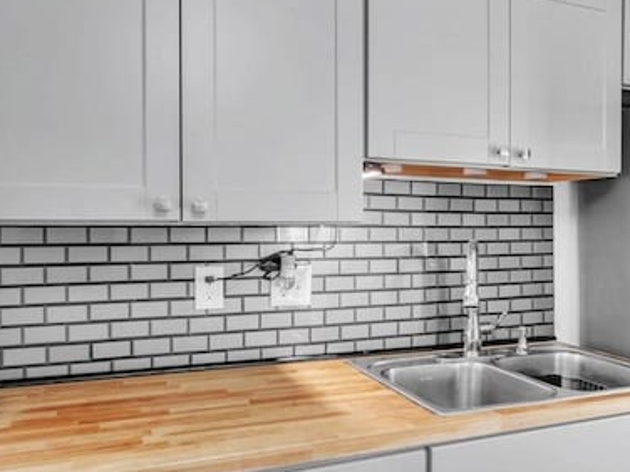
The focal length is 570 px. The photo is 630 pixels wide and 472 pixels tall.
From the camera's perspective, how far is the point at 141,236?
177cm

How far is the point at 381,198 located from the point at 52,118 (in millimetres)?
1076

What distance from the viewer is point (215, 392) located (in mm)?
1573

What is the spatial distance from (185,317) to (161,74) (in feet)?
2.46

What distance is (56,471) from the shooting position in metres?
1.08

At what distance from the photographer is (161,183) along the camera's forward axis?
4.72 ft

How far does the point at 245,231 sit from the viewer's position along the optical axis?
187cm

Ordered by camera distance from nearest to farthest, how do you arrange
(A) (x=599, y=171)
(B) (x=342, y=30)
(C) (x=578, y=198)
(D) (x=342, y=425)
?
(D) (x=342, y=425) < (B) (x=342, y=30) < (A) (x=599, y=171) < (C) (x=578, y=198)

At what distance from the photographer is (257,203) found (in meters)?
1.51

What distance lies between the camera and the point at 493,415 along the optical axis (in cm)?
135

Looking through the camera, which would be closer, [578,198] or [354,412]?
[354,412]

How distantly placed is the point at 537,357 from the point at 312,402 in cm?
97

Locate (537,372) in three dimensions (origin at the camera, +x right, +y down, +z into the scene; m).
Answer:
(0.81, 0.50, 2.03)

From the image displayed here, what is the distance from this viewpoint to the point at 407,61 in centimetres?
164

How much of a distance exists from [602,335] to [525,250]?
1.42 feet

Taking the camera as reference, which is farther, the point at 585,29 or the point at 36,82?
the point at 585,29

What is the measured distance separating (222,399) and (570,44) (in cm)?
153

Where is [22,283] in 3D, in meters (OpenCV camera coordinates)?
(-0.82, 0.14, 1.67)

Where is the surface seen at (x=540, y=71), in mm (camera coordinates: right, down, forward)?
(714, -520, 1791)

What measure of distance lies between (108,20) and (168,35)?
0.45ft

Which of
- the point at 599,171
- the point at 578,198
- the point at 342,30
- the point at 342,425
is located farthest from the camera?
the point at 578,198

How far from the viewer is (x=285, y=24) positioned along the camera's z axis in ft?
5.04
